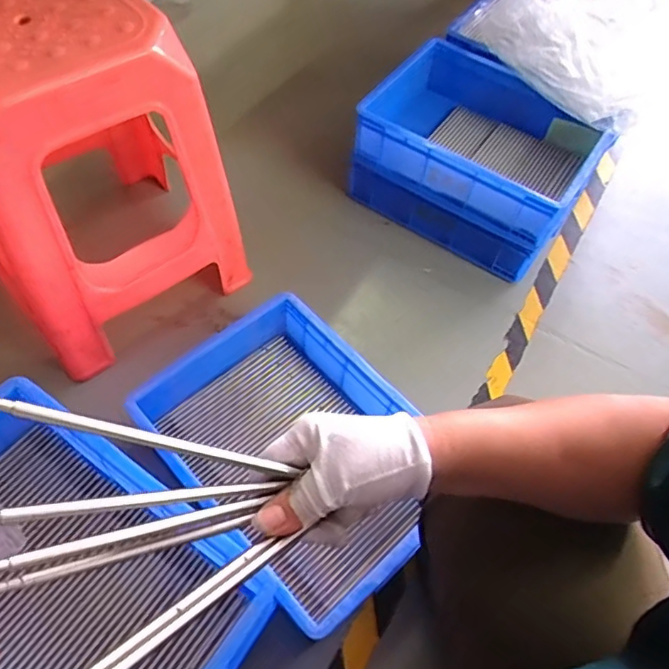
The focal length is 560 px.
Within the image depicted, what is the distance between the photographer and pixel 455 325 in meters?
1.020

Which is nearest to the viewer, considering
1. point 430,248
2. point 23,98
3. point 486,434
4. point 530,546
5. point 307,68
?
point 486,434

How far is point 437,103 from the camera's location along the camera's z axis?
1.124m

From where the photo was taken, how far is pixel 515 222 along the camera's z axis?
3.122ft

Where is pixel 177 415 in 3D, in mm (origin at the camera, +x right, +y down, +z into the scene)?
(-233, 121, 832)

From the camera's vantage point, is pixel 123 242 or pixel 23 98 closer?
pixel 23 98

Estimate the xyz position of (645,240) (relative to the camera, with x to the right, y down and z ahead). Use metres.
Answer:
(0.598, -0.181, 1.074)

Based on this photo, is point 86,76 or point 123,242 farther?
point 123,242

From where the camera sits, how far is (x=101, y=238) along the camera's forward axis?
118.6 cm

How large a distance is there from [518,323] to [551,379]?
0.382ft

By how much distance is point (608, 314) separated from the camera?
1026mm

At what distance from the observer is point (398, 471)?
334 millimetres

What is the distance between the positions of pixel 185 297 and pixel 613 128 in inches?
32.13

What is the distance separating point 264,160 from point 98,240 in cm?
40.1

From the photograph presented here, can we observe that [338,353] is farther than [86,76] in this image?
Yes

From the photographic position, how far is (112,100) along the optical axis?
643 mm

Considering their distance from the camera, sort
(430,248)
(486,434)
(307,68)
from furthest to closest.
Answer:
(307,68) → (430,248) → (486,434)

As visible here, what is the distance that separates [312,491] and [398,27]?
44.92 inches

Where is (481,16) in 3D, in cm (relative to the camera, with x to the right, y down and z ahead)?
(27.3, -59.1, 104.1)

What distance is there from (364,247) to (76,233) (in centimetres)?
60.8

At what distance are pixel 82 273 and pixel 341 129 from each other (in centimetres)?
67.6

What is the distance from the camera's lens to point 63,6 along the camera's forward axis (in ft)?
2.159

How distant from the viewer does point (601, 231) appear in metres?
1.123
